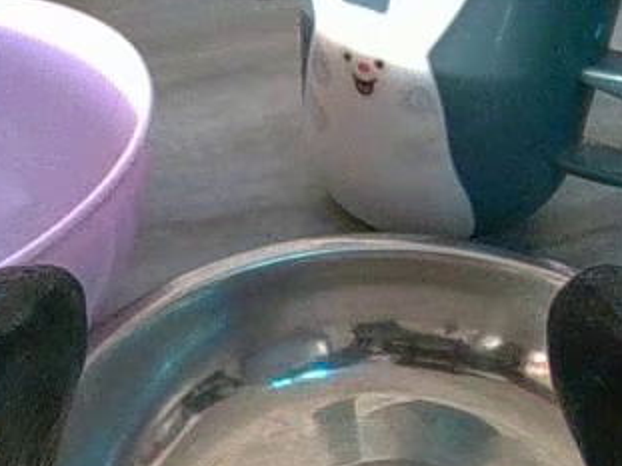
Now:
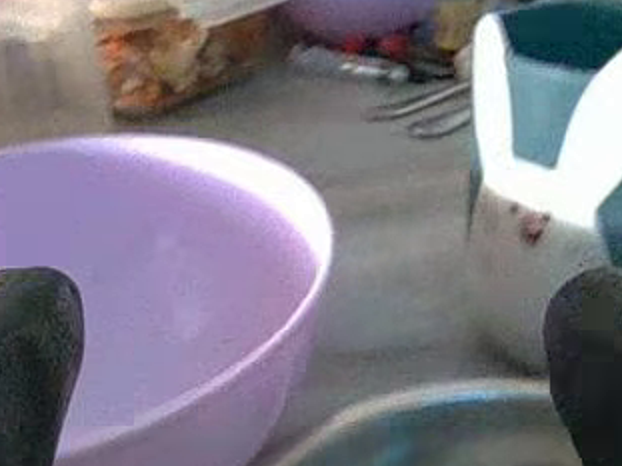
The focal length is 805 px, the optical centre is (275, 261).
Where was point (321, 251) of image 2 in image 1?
[139, 105]
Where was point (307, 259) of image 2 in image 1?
[127, 118]
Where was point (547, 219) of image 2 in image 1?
[379, 64]
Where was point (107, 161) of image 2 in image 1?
out of view
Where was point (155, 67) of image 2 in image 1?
out of view
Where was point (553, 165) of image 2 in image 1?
[384, 7]
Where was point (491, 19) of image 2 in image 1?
out of view
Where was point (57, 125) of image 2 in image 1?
out of view
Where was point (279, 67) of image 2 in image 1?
out of view
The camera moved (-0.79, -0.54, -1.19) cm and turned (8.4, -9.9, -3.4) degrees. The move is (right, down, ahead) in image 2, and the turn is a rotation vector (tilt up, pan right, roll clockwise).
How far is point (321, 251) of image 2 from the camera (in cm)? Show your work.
Match in image 1: (139, 105)
Lens distortion: small
Corrected for the turn = (139, 105) rotated by (-8.4, 9.9, 3.4) degrees = (286, 223)
Disparity in x = 286 - 321 = -35 px
Pixels from centre = 286 - 275 = 11 px
Depth = (focal length · move right - pixels from centre · move ahead) / disparity = (805 · (-0.79) - 11 · (-1.19)) / (-35) = (-635.95 - (-13.09)) / (-35) = -622.86 / (-35) = 17.8 cm
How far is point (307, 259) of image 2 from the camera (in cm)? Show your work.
Match in image 1: (127, 118)
Lens distortion: small
Corrected for the turn = (127, 118) rotated by (-8.4, 9.9, 3.4) degrees = (274, 235)
Disparity in x = 274 - 307 = -33 px
Pixels from centre = 274 - 275 = -1 px
Depth = (focal length · move right - pixels from centre · move ahead) / disparity = (805 · (-0.79) - (-1) · (-1.19)) / (-33) = (-635.95 - 1.19) / (-33) = -637.14 / (-33) = 19.3 cm
